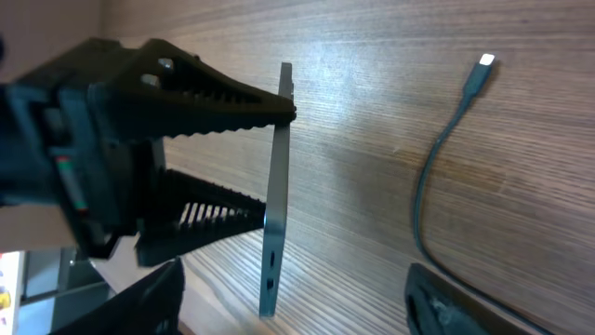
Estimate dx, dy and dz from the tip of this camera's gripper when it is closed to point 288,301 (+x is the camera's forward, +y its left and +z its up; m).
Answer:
(0.252, 0.006, -0.120)

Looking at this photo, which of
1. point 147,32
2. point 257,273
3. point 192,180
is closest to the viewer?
point 192,180

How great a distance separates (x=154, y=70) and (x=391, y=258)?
9.60 inches

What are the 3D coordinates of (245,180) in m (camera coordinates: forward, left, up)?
(0.389, 0.062, -0.017)

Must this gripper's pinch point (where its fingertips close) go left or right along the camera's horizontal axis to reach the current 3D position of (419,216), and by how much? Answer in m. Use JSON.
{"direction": "right", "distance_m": 0.109}

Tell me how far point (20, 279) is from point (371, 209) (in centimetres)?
217.9

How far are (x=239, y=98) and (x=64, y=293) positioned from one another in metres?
2.81

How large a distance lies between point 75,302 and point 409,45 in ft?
9.71

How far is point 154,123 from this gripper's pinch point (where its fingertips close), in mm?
78

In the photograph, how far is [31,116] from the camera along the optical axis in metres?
0.11

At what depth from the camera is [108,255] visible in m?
0.16

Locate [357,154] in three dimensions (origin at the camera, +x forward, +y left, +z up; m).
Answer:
(0.297, -0.062, 0.012)

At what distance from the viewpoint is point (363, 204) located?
0.959 feet

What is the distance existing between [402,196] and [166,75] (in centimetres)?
21.6

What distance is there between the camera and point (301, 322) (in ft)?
1.10

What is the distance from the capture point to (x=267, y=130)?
370mm

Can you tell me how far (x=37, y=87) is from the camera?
0.341 ft

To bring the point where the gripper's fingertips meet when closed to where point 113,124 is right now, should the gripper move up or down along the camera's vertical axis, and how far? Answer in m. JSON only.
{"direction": "up", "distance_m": 0.051}

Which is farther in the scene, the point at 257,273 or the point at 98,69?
the point at 257,273

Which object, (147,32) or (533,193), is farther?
(147,32)

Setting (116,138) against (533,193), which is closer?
(116,138)

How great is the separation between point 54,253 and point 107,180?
2610 millimetres

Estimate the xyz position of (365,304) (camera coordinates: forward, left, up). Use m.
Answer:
(0.290, -0.069, -0.133)

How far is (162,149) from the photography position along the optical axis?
194 mm

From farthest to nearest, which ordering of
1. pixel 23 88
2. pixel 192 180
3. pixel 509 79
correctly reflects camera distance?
pixel 509 79 → pixel 192 180 → pixel 23 88

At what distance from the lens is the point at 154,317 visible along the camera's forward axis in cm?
7.7

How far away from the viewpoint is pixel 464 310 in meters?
0.06
